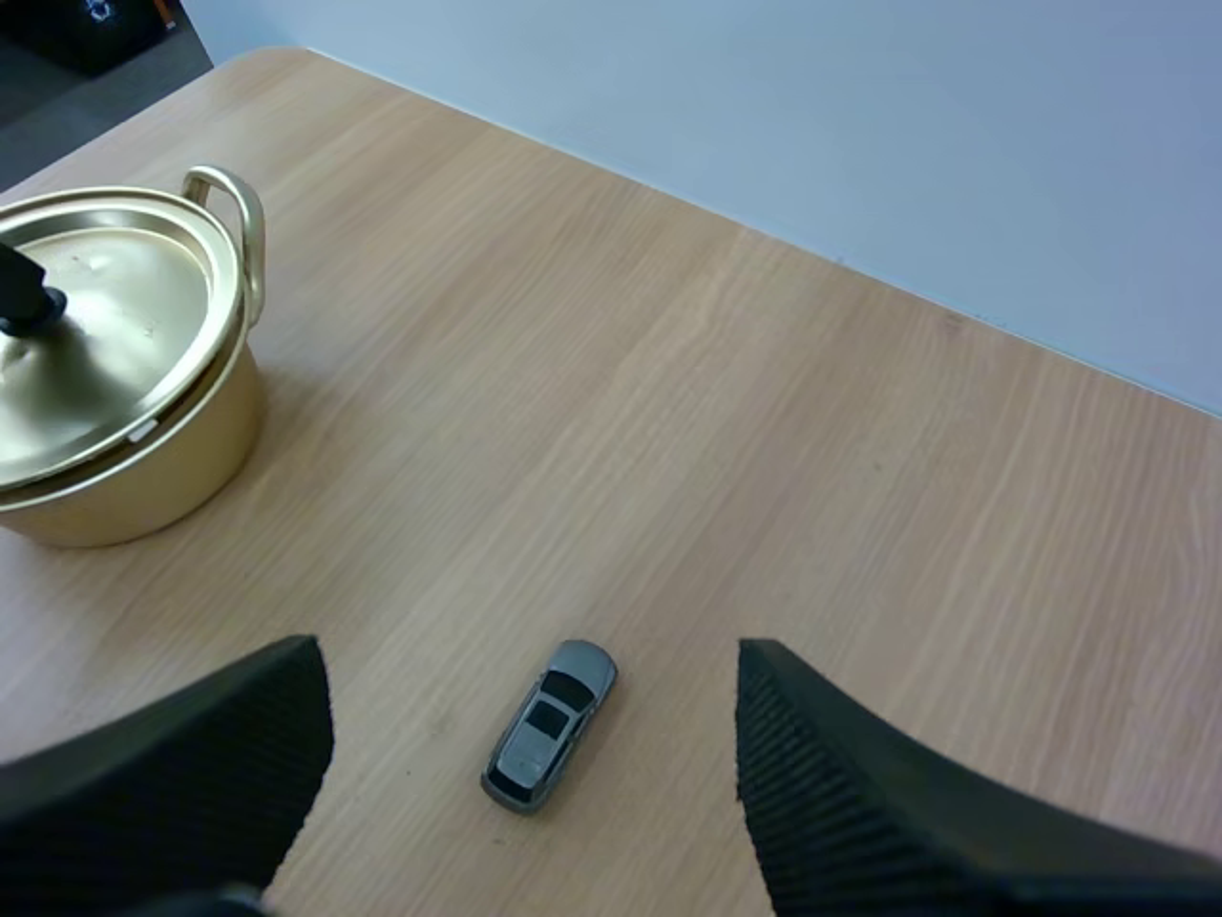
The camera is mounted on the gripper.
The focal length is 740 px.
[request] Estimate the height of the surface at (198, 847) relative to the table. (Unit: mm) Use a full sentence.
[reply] Measured up from the table, the surface at (198, 847) is at 211mm.
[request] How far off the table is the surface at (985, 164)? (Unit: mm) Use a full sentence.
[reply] Relative to the table, the height of the surface at (985, 164) is 85mm.
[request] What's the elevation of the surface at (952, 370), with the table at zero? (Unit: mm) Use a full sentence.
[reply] The surface at (952, 370) is 0mm above the table.
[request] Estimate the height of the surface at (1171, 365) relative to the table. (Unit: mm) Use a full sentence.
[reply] Relative to the table, the height of the surface at (1171, 365) is 17mm.
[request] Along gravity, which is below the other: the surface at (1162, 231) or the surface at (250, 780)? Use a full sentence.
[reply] The one that's lower is the surface at (1162, 231).
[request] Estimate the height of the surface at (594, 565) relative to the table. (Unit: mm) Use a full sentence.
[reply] Measured up from the table, the surface at (594, 565) is at 0mm.
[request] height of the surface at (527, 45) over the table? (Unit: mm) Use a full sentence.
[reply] Measured up from the table, the surface at (527, 45) is at 65mm.
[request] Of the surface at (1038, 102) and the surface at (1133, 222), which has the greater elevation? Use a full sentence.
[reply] The one that's higher is the surface at (1038, 102).
